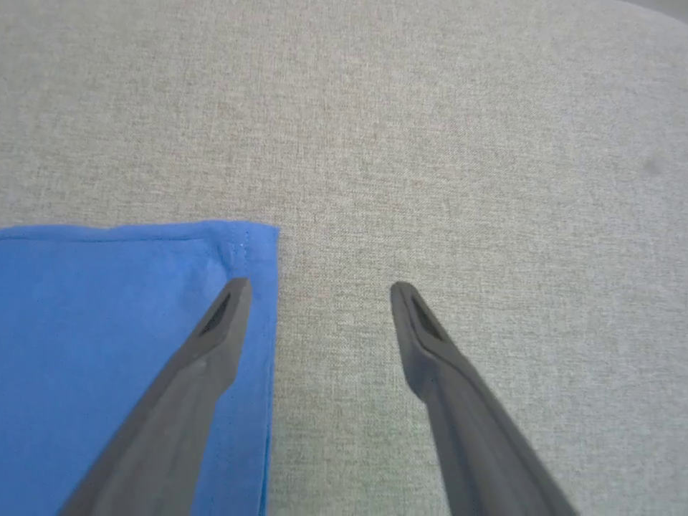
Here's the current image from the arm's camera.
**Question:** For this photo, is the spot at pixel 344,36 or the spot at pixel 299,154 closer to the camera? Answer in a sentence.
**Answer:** I'd say the spot at pixel 299,154.

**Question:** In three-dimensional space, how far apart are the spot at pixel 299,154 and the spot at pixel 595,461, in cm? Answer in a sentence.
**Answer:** It comes to 17.9 cm.

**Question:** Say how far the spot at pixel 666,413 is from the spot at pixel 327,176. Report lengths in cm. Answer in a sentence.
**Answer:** My estimate is 18.0 cm.

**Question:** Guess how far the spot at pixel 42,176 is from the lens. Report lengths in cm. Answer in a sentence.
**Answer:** It's 13.7 cm away.

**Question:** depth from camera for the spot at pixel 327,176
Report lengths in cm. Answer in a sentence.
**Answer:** The camera is 16.0 cm from the spot at pixel 327,176.

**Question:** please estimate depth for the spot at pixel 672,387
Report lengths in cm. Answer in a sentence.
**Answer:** It's 16.4 cm away.

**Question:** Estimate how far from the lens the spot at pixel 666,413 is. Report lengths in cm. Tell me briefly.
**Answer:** Roughly 16.1 cm from the viewpoint.

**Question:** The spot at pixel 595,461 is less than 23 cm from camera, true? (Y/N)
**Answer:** Y

